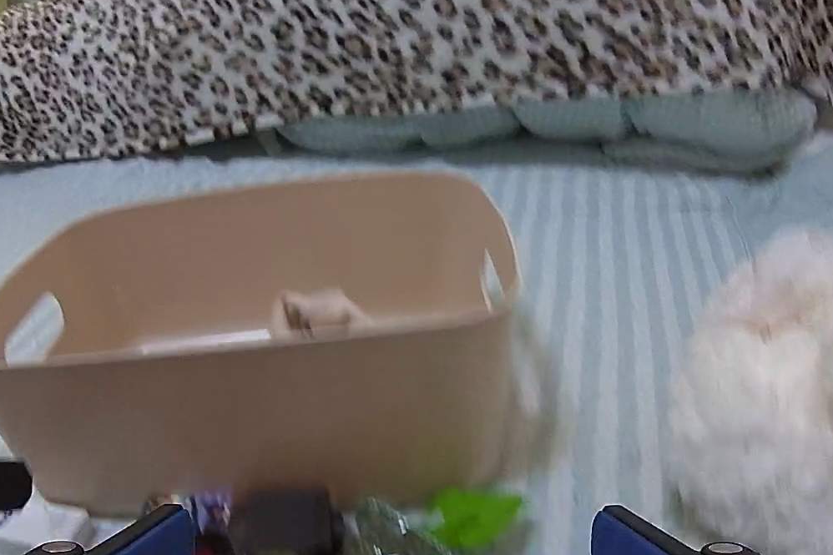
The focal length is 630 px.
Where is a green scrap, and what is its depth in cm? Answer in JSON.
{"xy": [475, 512], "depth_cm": 28.3}
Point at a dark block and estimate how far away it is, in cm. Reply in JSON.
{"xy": [289, 525], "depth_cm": 28.1}
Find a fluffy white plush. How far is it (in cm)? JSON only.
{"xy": [815, 401], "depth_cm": 24.1}
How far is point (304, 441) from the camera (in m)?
0.280
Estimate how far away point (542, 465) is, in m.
0.337
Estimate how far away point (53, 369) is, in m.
0.247
